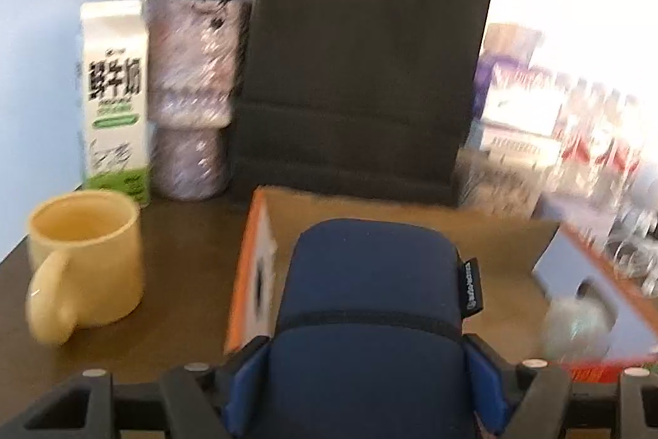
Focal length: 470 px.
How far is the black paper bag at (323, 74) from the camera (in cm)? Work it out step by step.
Real size ≈ 25.9 cm
Edges: (242, 60), (471, 100)
Size in pixels = √((471 − 242)² + (100 − 60)²) = 232 px
Distance = focal length × real size / size in pixels = 470 × 25.9 / 232 = 52.5 cm
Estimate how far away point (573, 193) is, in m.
0.64
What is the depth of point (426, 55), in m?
0.49
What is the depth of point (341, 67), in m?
0.49
